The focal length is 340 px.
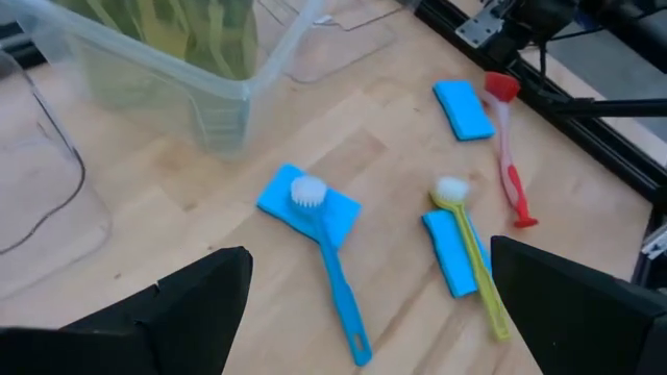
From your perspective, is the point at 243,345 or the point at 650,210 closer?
the point at 243,345

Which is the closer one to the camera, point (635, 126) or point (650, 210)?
point (650, 210)

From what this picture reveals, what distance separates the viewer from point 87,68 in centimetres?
32.2

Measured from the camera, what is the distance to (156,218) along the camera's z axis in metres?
0.346

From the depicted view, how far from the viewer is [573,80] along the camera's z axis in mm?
652

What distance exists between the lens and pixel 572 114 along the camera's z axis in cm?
55.8

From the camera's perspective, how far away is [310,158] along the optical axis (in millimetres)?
426

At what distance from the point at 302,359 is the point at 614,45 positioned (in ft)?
3.118

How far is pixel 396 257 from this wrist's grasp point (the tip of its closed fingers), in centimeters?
29.5

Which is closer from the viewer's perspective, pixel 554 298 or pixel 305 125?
pixel 554 298

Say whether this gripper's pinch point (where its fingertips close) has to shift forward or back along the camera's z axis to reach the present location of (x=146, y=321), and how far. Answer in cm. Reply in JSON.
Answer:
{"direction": "back", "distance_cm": 5.0}

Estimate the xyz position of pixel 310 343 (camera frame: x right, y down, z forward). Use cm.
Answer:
(-2.5, 14.9, 32.8)

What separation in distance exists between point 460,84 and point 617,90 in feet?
1.454

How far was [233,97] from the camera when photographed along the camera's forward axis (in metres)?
0.263

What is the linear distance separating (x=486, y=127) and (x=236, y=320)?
50.7cm

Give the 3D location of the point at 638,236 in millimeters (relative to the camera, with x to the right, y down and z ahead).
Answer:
(462, 70, 510)

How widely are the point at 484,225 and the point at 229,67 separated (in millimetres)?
361

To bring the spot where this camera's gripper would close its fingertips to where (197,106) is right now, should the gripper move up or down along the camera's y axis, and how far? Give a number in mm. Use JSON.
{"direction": "up", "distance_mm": 97}

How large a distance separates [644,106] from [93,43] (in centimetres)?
68.7

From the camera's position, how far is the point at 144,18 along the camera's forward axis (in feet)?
1.103

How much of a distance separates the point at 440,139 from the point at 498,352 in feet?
0.941

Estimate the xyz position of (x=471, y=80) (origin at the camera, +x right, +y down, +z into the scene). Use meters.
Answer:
(0.233, -0.190, 0.579)

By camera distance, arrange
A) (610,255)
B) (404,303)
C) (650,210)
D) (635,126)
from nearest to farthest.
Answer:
(404,303), (610,255), (650,210), (635,126)

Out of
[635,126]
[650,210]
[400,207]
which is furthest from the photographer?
[635,126]

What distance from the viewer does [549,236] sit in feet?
1.525

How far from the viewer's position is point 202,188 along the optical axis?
37.3cm

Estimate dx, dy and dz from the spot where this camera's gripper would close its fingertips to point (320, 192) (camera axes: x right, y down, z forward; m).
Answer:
(-0.027, -0.018, 0.244)
